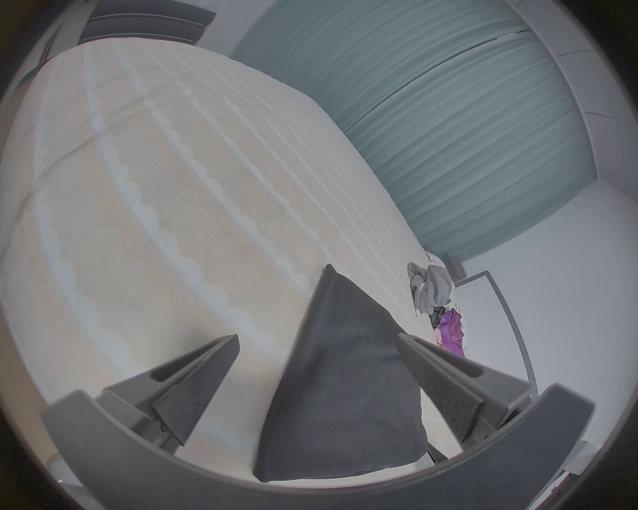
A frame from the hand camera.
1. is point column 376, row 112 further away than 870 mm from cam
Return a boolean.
true
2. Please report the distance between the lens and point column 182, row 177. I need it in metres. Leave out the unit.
0.133
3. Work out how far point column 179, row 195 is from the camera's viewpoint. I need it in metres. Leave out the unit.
0.126
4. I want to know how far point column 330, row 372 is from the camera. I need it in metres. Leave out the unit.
0.145
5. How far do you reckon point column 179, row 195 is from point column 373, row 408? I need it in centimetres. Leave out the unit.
30.6
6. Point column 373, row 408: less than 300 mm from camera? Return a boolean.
true
